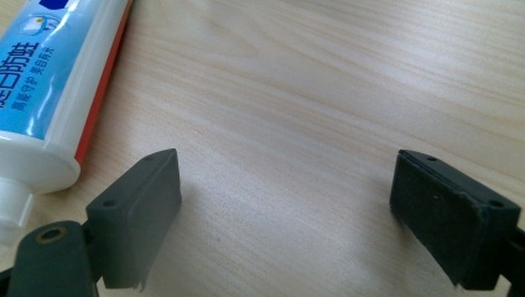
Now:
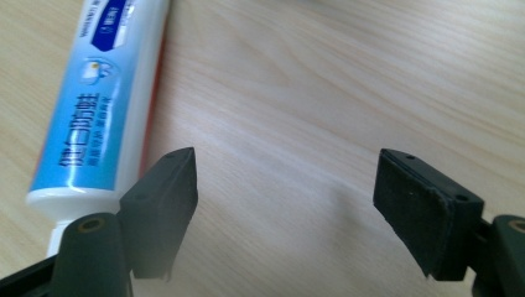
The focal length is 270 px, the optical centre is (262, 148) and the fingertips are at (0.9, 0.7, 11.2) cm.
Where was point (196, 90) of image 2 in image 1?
[159, 65]
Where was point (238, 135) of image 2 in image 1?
[204, 104]
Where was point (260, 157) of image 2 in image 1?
[233, 126]
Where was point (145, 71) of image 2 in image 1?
[100, 35]
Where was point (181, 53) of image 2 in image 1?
[146, 33]
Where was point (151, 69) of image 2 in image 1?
[108, 37]
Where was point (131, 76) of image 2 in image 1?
[82, 37]
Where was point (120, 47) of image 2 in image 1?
[73, 8]
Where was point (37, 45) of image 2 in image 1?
out of view
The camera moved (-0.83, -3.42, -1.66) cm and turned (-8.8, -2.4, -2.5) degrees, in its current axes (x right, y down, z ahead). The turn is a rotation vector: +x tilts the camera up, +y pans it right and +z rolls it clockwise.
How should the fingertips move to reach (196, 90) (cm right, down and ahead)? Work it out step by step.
Match in image 1: (159, 65)
Lens distortion: small
Corrected for the turn = (159, 65) rotated by (8.8, 2.4, 2.5) degrees = (171, 14)
Parallax in y = 14 − 90 = -76 px
Pixels from centre = 14 − 148 = -134 px
Depth = (focal length × move down − pixels from centre × move ahead) / parallax = (270 × (-3.42) − (-134) × (-1.66)) / (-76) = (-923.4 − 222.44) / (-76) = -1145.84 / (-76) = 15.1 cm
Right of the camera = (x − centre x) × depth / focal length = (196 − 262) × 15.1 / 270 = -3.7 cm
Down from the camera = (y − centre y) × depth / focal length = (90 − 148) × 15.1 / 270 = -3.2 cm
From the fingertips = (right, down, depth) − fingertips = (-3.7, -3.2, 15.1) − (0.9, 0.7, 11.2) = (-4.6, -3.9, 3.9) cm
Between the fingers? no
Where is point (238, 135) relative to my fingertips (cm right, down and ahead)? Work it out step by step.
Match in image 1: (204, 104)
Lens distortion: small
Corrected for the turn = (204, 104) rotated by (8.8, 2.4, 2.5) degrees = (217, 58)
Parallax in y = 58 − 135 = -77 px
Pixels from centre = 58 − 148 = -90 px
Depth = (focal length × move down − pixels from centre × move ahead) / parallax = (270 × (-3.42) − (-90) × (-1.66)) / (-77) = (-923.4 − 149.4) / (-77) = -1072.8 / (-77) = 13.9 cm
Right of the camera = (x − centre x) × depth / focal length = (238 − 262) × 13.9 / 270 = -1.2 cm
Down from the camera = (y − centre y) × depth / focal length = (135 − 148) × 13.9 / 270 = -0.7 cm
From the fingertips = (right, down, depth) − fingertips = (-1.2, -0.7, 13.9) − (0.9, 0.7, 11.2) = (-2.1, -1.4, 2.7) cm
Between the fingers? no
